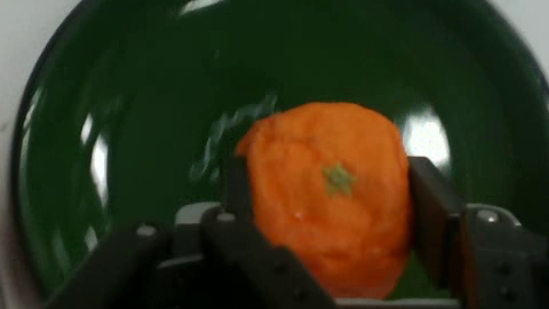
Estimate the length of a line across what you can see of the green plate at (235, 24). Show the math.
Real size ≈ 21.6 cm
Opposite edges: (17, 125), (533, 59)
Apparent size = √((533 − 17)² + (125 − 59)²) = 520 px
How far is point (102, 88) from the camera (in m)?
0.32
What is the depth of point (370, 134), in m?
0.18
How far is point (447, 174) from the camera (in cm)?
29.7
